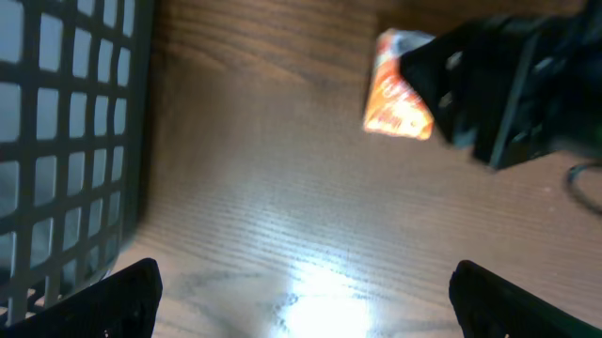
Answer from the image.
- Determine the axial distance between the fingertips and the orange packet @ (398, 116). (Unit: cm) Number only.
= 15.1
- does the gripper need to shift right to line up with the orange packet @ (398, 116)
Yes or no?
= Yes.
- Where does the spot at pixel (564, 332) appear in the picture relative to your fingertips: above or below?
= Below.
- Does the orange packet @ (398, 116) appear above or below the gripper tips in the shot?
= Above.
